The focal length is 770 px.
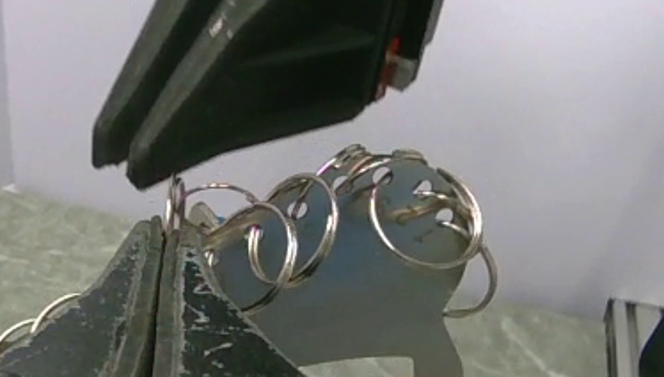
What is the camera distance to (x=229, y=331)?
0.093 meters

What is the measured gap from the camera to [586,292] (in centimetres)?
80.1

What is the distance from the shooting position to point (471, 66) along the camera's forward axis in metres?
0.754

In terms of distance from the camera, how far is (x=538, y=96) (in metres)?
0.748

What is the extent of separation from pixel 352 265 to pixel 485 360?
1.825 ft

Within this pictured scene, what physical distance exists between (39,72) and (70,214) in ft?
0.598

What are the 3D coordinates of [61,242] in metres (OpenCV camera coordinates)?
(-0.295, 0.060, 0.804)

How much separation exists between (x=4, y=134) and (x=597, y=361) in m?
0.710

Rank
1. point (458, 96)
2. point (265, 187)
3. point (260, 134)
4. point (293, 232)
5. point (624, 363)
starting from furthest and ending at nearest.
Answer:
point (265, 187)
point (458, 96)
point (624, 363)
point (260, 134)
point (293, 232)

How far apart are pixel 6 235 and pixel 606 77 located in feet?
2.039

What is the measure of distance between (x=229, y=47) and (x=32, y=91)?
81.1 cm

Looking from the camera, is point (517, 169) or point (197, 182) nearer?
point (517, 169)

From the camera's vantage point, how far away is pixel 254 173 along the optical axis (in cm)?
85.2

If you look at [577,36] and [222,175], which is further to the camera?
[222,175]

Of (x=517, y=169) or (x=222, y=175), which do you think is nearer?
(x=517, y=169)

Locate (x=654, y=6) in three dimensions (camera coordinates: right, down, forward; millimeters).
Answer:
(269, -156, 697)

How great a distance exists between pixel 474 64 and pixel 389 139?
112mm

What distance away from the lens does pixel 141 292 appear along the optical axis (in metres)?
0.105

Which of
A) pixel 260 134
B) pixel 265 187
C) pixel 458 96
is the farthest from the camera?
pixel 265 187

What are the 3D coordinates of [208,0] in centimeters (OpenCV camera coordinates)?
(-3.1, -4.6, 18.6)

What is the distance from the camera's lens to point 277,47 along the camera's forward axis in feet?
0.632

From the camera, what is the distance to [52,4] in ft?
2.817

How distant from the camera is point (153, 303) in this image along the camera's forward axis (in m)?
0.102
